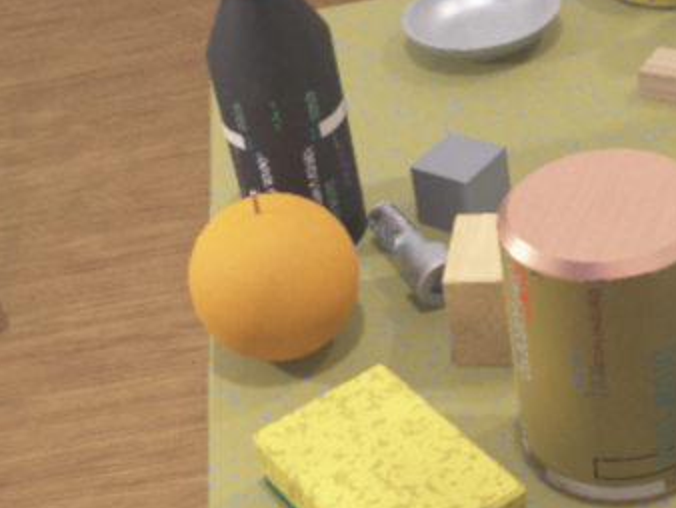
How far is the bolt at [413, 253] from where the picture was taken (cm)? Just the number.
65.1

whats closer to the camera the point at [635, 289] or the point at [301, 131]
point at [635, 289]

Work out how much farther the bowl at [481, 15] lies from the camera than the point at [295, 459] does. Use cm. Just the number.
30.6

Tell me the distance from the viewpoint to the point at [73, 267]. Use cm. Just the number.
194.6

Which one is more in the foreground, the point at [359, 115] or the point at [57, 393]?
point at [359, 115]

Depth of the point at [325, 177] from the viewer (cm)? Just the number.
67.4

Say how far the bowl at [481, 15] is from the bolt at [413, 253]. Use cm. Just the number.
25.0

